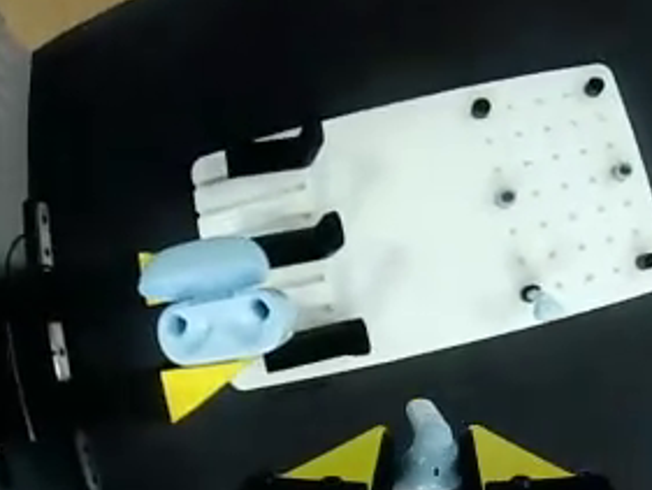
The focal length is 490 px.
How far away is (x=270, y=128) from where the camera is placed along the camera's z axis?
13.13 inches

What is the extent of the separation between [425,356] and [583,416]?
0.11 m

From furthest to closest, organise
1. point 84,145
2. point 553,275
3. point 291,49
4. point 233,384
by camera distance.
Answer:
1. point 84,145
2. point 291,49
3. point 233,384
4. point 553,275

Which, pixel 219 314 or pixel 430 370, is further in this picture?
pixel 430 370

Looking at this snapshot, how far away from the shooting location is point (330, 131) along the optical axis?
317 millimetres

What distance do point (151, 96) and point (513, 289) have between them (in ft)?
0.99

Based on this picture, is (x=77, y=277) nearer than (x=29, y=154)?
Yes

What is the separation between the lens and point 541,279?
0.28 meters

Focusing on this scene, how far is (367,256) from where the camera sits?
0.992ft

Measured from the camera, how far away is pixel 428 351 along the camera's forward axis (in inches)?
11.38

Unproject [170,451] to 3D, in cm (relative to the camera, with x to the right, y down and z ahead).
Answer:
(-12.0, 14.6, 32.5)

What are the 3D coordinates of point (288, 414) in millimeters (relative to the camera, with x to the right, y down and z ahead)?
(-28, 109, 309)

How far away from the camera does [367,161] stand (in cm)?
31.0

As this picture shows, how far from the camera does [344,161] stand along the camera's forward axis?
313mm

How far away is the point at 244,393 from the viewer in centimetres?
31.7

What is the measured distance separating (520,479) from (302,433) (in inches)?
9.51

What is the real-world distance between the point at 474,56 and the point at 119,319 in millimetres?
315

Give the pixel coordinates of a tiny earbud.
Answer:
(425, 437)
